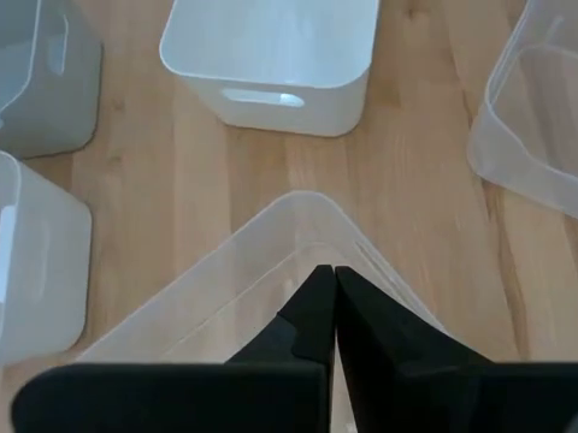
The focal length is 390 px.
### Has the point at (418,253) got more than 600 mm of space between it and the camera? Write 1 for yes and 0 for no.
0

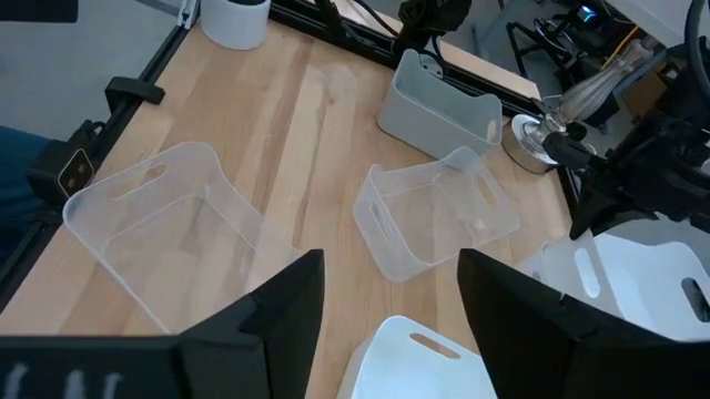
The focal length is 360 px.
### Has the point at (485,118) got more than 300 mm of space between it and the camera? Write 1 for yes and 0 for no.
1

